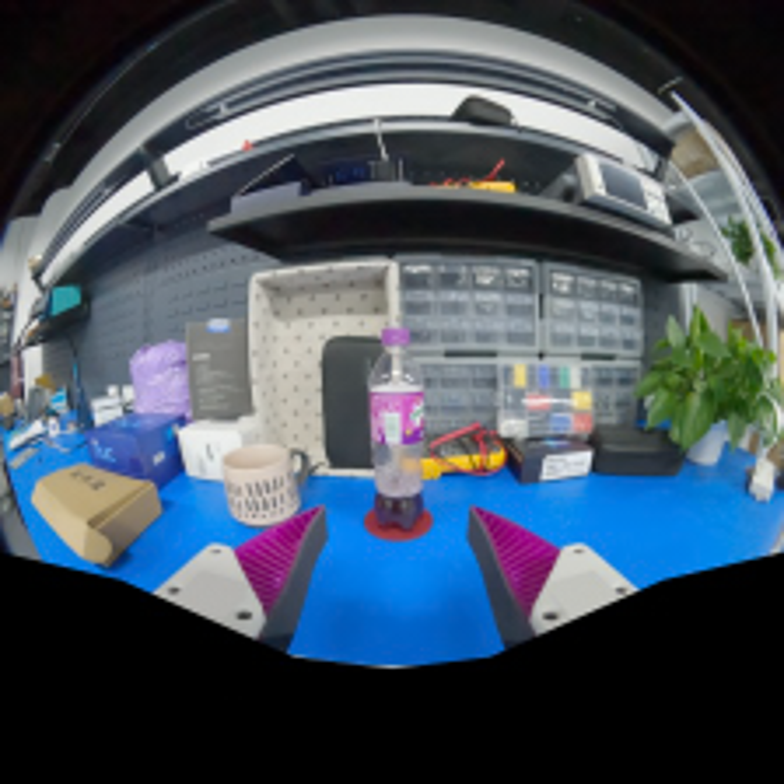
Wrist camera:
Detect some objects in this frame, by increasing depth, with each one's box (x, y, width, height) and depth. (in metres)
1. beige mug: [224, 444, 88, 81], 0.325 m
2. red round coaster: [364, 511, 70, 31], 0.339 m
3. white box: [178, 416, 81, 64], 0.449 m
4. clear plastic organizer box: [497, 360, 98, 78], 0.495 m
5. purple plastic bag: [130, 340, 62, 80], 0.509 m
6. clear plastic organizer box: [542, 262, 102, 95], 0.510 m
7. gray box: [186, 318, 66, 102], 0.513 m
8. clear plastic organizer box: [399, 256, 140, 98], 0.530 m
9. beige storage basket: [248, 259, 151, 217], 0.533 m
10. clear plastic organizer box: [592, 364, 48, 63], 0.533 m
11. clear plastic organizer box: [420, 360, 77, 78], 0.558 m

